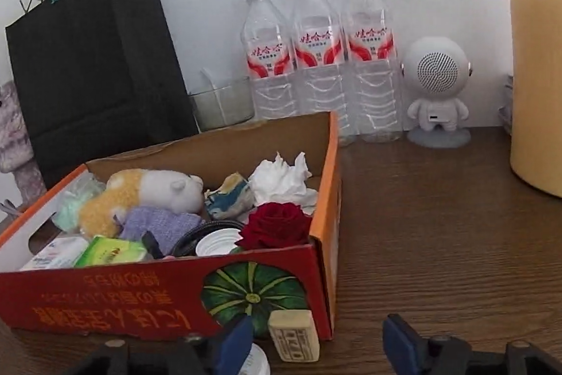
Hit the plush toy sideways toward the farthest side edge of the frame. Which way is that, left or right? right
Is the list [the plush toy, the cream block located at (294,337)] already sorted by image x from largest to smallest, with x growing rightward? no
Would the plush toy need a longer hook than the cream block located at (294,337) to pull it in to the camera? yes
